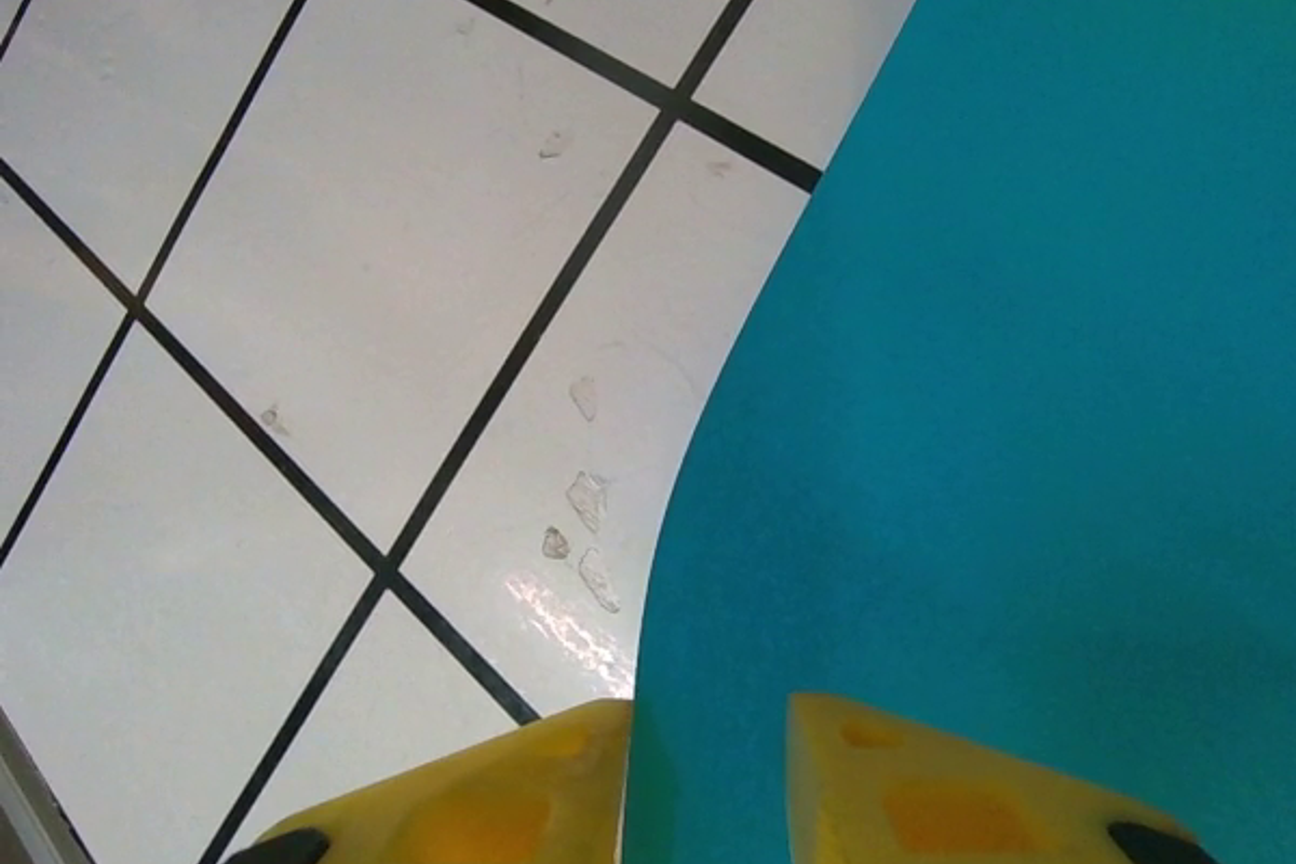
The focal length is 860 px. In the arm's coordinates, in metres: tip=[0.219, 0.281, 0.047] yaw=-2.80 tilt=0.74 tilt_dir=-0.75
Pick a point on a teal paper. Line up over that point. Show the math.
Teal paper: at (1029, 487)
Spot straight below the gripper: (798, 700)
Error right in the picture ≈ 0.033 m
Error up in the picture ≈ 0.028 m
Picture right, in the arm's axes = (cos(yaw), sin(yaw)) = (cos(-2.80), sin(-2.80)) = (-0.942, -0.335)
Picture up, in the arm's axes = (-sin(yaw), cos(yaw)) = (0.335, -0.942)
Move = error right × picture right + error up × picture up = 0.033 × (-0.942, -0.335) + 0.028 × (0.335, -0.942) = (-0.022, -0.037) m
New position = tip + move = (0.219, 0.281) + (-0.022, -0.037) = (0.197, 0.244) m
Distance to move = √((-0.022)² + (-0.037)²) = 0.043 m
Lined up already (within 0.02 m)? 0.043 ≥ 0.02, so no
